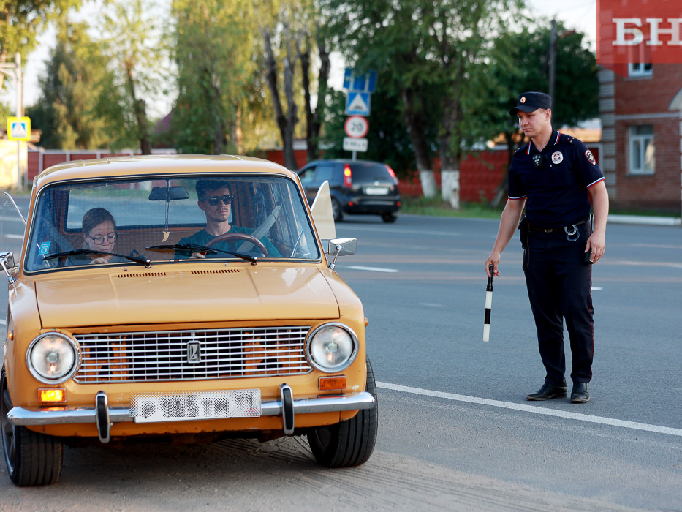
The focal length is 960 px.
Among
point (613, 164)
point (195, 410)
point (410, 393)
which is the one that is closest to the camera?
point (195, 410)

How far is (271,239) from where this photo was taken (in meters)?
5.32

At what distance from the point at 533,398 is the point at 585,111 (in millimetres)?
30448

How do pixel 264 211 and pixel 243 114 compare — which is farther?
pixel 243 114

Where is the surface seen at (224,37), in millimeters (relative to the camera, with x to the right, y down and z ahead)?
(-5036, -9457, 41490)

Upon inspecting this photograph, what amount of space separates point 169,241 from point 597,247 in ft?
8.64

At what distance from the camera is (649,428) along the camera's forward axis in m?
5.62

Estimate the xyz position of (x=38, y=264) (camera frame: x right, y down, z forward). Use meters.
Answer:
(-1.59, 0.04, 5.04)

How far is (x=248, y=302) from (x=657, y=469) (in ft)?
7.34

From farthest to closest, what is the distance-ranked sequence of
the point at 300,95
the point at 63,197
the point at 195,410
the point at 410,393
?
the point at 300,95 → the point at 410,393 → the point at 63,197 → the point at 195,410

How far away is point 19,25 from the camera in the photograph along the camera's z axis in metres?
52.1

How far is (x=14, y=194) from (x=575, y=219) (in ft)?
128

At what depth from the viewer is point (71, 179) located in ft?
17.5

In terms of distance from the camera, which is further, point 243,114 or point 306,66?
point 243,114

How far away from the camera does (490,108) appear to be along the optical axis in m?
31.6

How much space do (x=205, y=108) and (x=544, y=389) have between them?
38.7m

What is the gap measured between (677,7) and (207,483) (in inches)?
1193

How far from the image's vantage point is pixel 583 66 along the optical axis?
113ft

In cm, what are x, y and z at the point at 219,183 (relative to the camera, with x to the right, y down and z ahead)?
(-68, -41, 539)

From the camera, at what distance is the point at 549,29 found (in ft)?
114

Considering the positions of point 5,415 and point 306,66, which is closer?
point 5,415

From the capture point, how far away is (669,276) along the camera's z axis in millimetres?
13320

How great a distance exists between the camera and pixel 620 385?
6817mm
